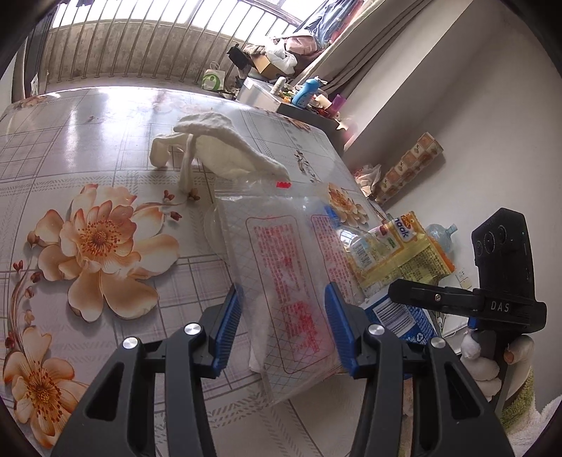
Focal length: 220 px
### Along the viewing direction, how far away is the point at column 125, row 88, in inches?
9.2 inches.

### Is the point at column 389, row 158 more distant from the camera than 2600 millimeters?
No.

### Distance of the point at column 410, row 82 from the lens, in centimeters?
91.6 centimeters.

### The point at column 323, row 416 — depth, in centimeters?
11.9 centimeters.

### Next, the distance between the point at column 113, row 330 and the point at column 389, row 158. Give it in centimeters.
190.5 centimeters.

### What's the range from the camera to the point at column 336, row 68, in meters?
1.091 meters.

